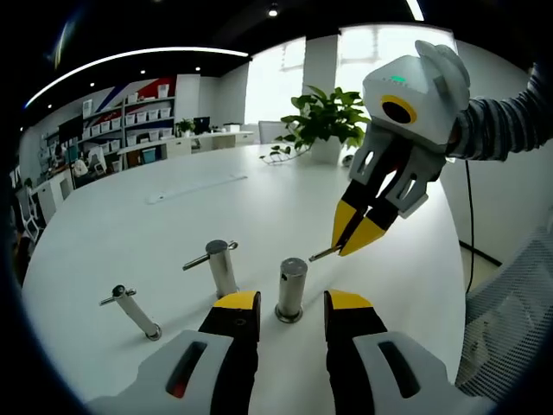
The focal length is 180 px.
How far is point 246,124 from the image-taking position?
404.8 centimetres

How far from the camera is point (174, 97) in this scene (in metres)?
3.552

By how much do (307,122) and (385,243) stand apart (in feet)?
2.048

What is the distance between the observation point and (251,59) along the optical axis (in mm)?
3307

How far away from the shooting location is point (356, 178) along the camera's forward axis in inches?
6.28

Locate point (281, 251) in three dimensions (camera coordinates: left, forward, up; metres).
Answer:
(0.009, 0.243, -0.053)

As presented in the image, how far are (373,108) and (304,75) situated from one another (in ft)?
10.437

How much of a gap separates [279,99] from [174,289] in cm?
377.7

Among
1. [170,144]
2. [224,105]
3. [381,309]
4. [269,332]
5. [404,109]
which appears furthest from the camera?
[224,105]

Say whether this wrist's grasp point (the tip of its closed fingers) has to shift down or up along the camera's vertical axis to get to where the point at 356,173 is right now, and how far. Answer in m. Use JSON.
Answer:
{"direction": "up", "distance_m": 0.094}

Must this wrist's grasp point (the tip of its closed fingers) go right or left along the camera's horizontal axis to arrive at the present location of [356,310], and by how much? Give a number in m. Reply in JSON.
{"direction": "right", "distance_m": 0.031}

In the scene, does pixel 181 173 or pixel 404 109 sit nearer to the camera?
pixel 404 109

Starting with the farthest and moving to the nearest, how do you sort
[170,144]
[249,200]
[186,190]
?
[170,144]
[186,190]
[249,200]

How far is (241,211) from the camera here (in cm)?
33.5

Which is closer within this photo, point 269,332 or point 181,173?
point 269,332

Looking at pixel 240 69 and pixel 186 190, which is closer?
pixel 186 190

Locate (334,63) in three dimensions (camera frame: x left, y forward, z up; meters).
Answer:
(-0.697, 2.010, 2.223)

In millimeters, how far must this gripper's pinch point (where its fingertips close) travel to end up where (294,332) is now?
54

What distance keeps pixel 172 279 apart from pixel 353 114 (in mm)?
792

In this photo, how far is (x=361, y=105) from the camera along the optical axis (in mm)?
651

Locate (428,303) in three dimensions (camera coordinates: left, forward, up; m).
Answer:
(-0.171, 0.154, -0.111)

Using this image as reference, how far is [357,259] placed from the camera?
23.2 cm

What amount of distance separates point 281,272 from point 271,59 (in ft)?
14.394

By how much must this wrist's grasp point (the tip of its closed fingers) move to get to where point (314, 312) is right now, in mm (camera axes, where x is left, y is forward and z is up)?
(-23, 43, -40)

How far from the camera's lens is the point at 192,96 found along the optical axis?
13.127 ft

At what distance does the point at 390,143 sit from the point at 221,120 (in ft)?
18.699

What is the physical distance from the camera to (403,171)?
131 mm
